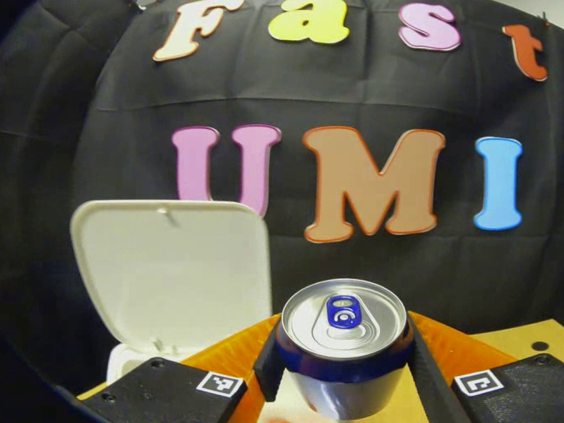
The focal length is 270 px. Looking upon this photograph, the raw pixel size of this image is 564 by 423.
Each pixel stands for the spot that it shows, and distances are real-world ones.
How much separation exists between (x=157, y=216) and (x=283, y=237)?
0.44 metres

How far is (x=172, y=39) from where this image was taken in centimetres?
61.5

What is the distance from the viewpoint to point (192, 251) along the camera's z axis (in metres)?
0.24

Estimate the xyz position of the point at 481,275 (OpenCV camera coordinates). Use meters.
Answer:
(0.522, 0.216, 0.544)

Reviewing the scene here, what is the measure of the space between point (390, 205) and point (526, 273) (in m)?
0.47

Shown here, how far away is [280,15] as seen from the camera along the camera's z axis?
21.89 inches

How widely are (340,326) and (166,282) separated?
200mm

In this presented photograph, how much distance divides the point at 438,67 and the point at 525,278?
2.338 ft

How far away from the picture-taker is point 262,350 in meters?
0.10

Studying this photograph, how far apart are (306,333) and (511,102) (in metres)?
0.78

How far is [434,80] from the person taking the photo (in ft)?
1.62

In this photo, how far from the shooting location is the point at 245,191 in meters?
0.62

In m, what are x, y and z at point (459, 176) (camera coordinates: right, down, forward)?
(0.432, -0.092, 0.535)

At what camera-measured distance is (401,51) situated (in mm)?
510

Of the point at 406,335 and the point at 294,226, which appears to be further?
the point at 294,226

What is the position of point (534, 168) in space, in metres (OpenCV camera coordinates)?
(0.637, -0.114, 0.435)

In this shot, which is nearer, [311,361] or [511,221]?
[311,361]

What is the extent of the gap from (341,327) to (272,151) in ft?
1.77

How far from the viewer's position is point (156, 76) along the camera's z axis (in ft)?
2.07

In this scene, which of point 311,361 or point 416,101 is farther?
point 416,101

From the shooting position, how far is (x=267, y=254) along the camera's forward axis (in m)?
0.26
